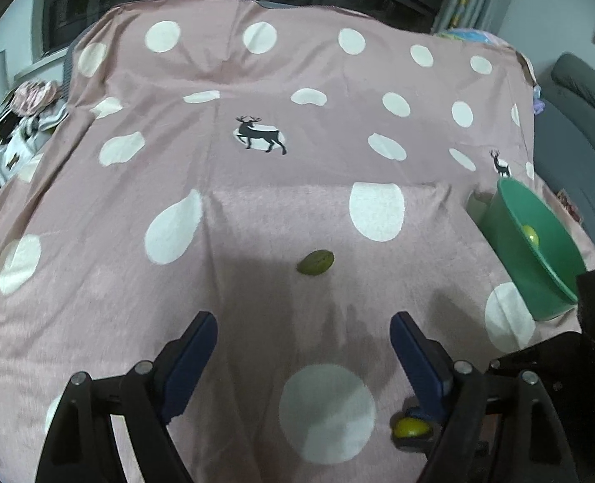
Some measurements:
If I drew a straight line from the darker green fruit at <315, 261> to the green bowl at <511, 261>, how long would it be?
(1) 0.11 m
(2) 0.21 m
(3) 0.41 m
(2)
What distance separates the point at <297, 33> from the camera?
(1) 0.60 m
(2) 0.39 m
(2)
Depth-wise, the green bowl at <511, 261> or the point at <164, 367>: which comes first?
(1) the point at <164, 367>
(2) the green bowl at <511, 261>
(1)
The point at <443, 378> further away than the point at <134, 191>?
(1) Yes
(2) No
(2)
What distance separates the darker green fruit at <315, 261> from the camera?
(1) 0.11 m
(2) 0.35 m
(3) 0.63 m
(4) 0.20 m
(4)
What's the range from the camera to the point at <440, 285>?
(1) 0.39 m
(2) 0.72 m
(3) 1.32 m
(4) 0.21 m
(4)
